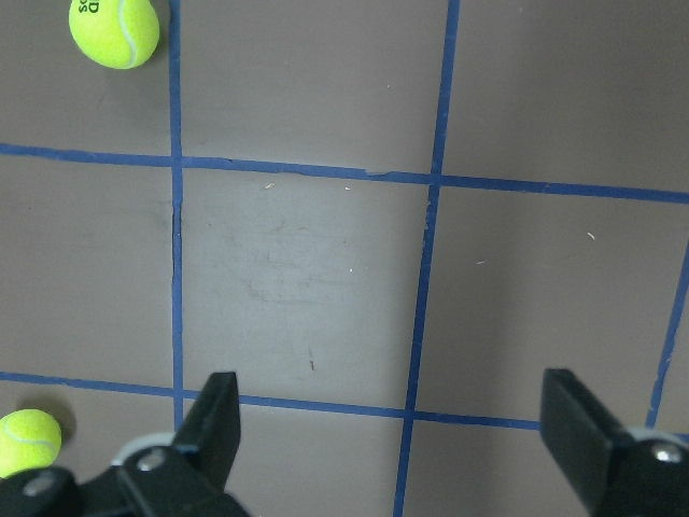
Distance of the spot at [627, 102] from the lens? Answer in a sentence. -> That's 43.2 cm.
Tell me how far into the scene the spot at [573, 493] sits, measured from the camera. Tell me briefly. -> Approximately 52.3 cm.
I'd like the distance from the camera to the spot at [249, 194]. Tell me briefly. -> 46.7 cm.
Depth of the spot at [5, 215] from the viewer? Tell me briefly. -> Around 48.3 cm.
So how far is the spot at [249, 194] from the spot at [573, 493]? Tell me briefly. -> Around 44.9 cm, point to point.
